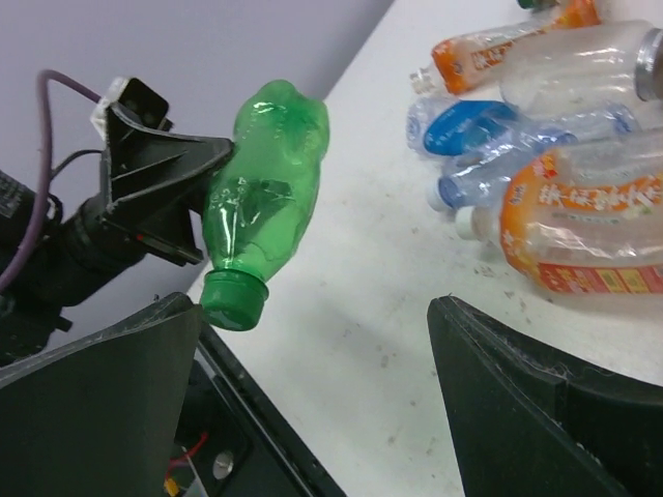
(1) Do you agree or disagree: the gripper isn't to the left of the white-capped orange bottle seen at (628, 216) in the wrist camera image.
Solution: disagree
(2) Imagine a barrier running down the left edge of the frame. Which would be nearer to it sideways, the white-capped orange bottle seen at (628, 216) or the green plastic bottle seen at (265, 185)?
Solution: the green plastic bottle
